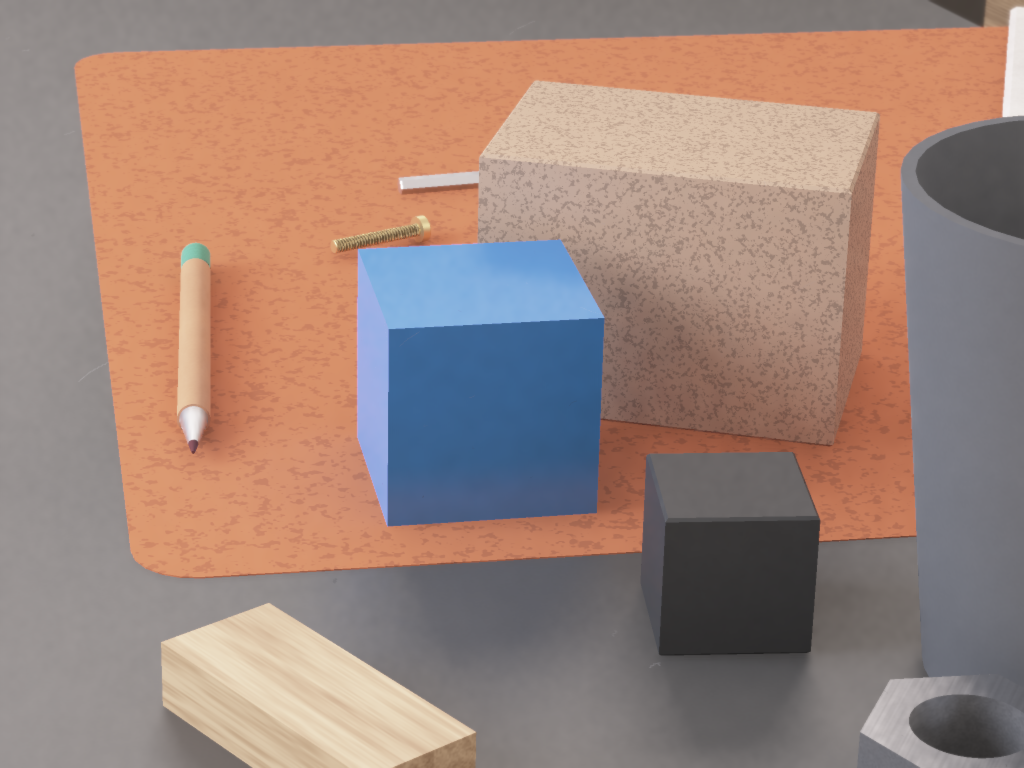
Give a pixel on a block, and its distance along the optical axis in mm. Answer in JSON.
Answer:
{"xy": [478, 382], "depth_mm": 676}

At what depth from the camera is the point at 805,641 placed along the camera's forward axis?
0.635m

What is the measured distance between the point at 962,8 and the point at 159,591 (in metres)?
2.491

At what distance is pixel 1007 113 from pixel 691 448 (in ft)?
0.848

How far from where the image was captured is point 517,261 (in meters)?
0.706

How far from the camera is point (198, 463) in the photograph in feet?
2.348

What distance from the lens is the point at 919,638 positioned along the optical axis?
644mm

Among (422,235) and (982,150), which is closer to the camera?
(982,150)

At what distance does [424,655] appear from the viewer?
0.632m

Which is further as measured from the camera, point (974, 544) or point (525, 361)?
point (525, 361)

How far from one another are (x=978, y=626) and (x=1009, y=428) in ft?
0.162

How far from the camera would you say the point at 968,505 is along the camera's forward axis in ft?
1.946

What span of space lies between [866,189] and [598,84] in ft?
0.855

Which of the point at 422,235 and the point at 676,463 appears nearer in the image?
the point at 676,463

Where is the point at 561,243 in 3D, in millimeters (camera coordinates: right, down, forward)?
(12, -34, 718)

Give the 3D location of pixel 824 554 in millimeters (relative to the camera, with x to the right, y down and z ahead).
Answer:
(72, 39, 680)

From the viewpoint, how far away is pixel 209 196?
0.885 meters

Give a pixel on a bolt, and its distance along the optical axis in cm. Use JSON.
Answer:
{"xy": [385, 236], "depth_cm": 84.6}

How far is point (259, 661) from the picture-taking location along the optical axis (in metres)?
0.598
